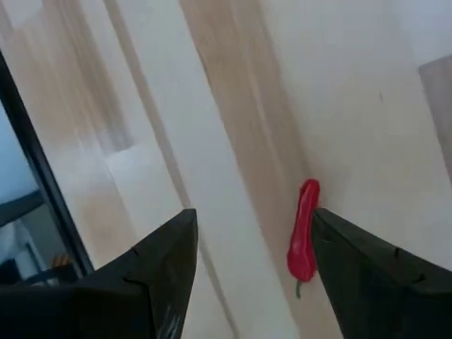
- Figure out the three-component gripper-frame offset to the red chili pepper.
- Right: 2.8 centimeters; down: 4.1 centimeters; forward: 3.7 centimeters
